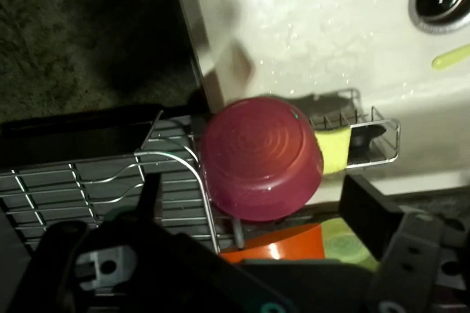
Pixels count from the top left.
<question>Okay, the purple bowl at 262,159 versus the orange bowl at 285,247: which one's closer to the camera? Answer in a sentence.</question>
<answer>Out of the purple bowl at 262,159 and the orange bowl at 285,247, closest to the camera is the purple bowl.</answer>
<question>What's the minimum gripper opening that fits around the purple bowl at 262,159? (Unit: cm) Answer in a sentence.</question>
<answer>In reality, the purple bowl at 262,159 is 9.6 cm wide.</answer>
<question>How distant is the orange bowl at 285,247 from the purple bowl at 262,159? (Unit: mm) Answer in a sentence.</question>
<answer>Measured point to point, the purple bowl at 262,159 and the orange bowl at 285,247 are 128 mm apart.</answer>
